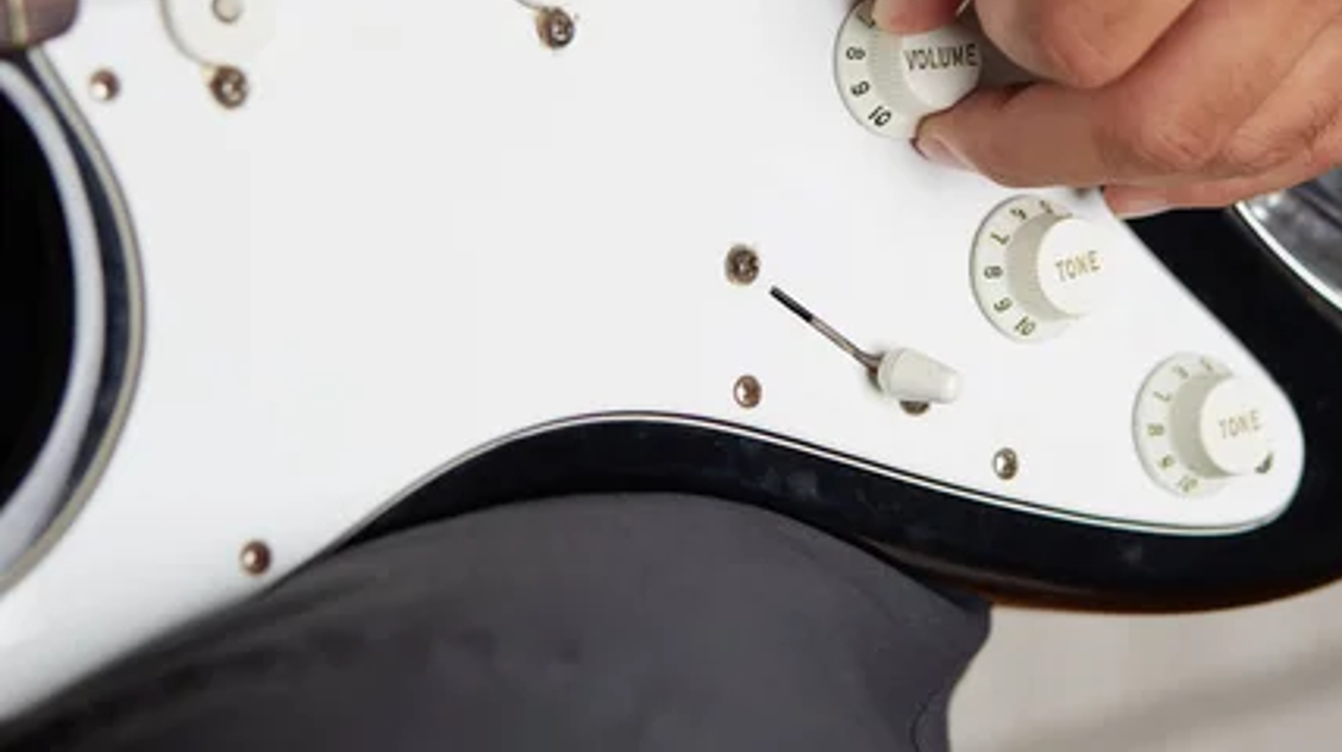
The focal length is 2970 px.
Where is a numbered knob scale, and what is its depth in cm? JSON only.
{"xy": [1199, 427], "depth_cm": 48.2}
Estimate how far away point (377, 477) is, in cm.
43.5
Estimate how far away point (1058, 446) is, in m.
0.481
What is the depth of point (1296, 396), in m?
0.503
